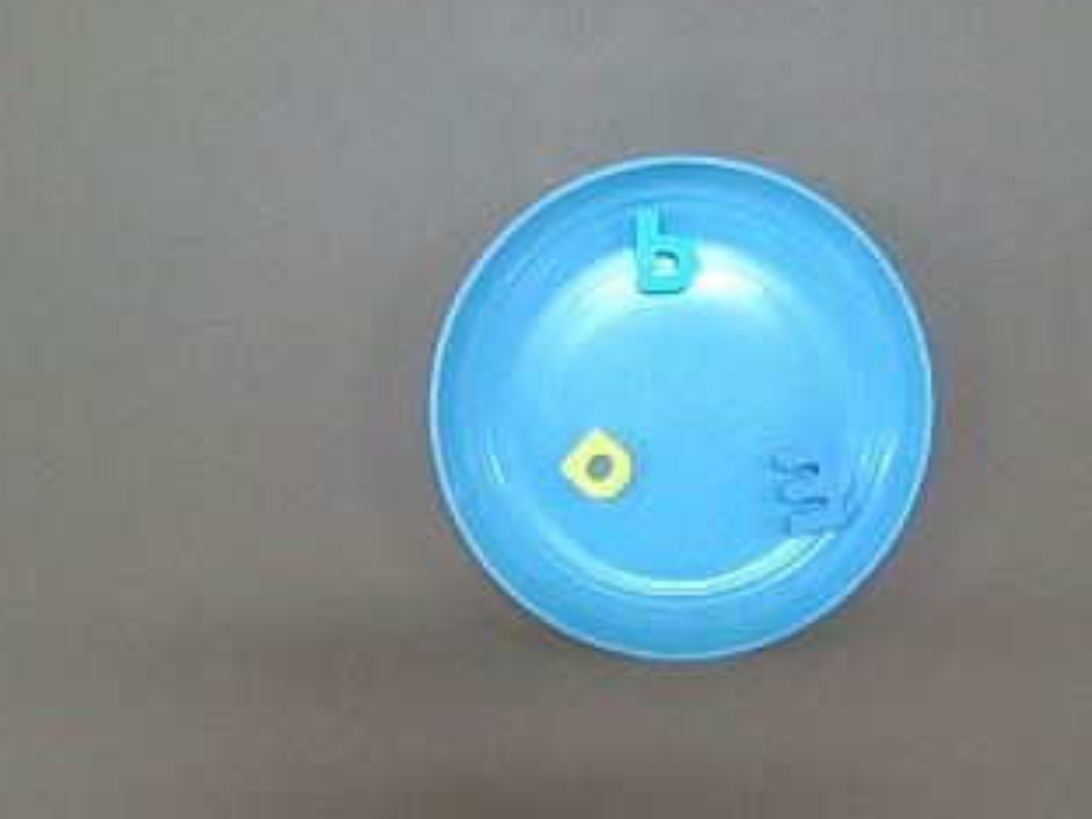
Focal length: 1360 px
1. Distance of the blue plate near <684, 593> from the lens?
556 millimeters
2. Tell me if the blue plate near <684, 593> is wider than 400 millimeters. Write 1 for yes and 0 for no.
0
